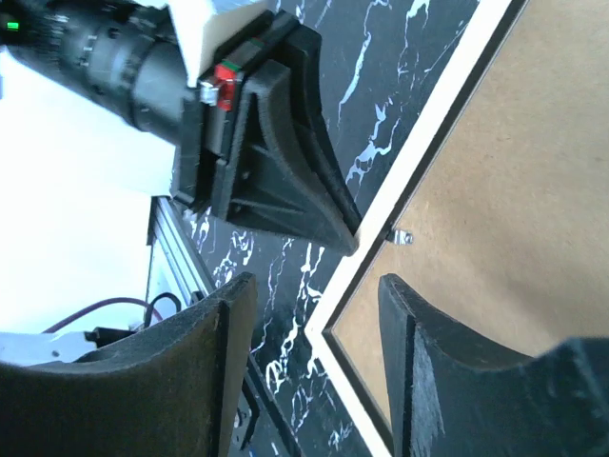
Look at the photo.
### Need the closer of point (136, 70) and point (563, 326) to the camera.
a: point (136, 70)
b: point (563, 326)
b

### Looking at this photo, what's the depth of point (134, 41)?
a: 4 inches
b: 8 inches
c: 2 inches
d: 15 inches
b

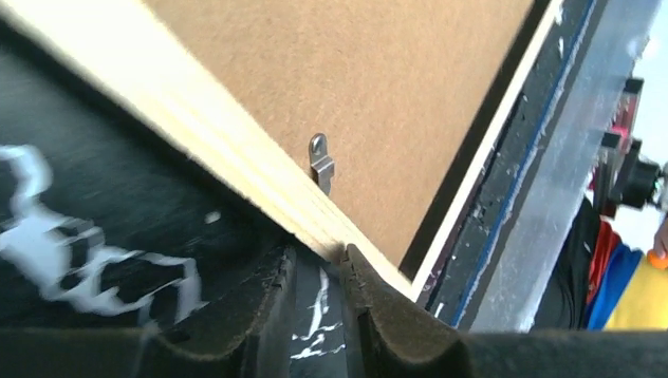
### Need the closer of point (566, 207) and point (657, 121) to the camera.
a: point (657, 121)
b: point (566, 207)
b

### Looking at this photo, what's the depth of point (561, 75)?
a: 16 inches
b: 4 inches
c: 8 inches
a

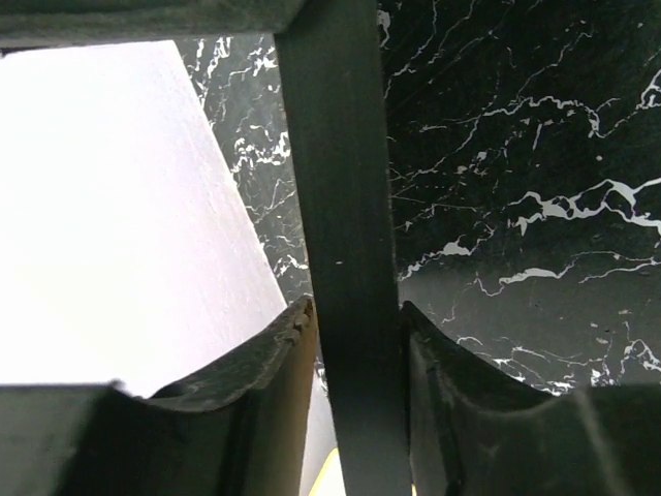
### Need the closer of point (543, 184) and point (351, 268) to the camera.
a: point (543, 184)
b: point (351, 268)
b

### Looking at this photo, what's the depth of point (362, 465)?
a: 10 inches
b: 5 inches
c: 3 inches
b

